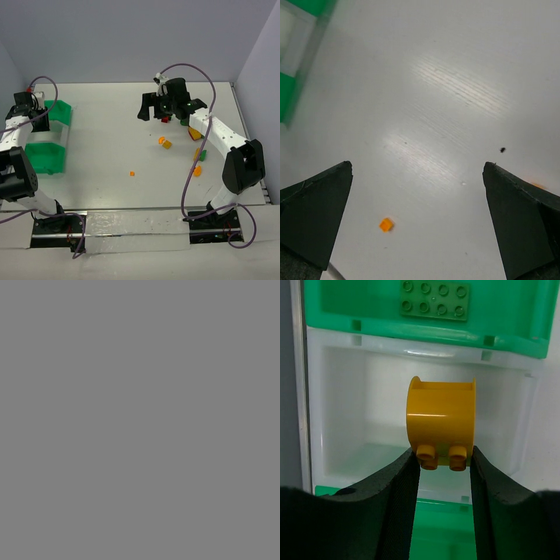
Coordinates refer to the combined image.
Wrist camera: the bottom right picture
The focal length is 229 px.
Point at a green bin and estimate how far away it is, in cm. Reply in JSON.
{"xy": [513, 315], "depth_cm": 21.5}
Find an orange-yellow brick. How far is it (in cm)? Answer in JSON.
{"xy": [441, 420], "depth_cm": 11.4}
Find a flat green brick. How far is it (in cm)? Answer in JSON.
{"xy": [435, 299], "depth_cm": 20.5}
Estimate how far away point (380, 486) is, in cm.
8.0
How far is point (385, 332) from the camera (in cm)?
15.2
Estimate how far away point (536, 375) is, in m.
0.194
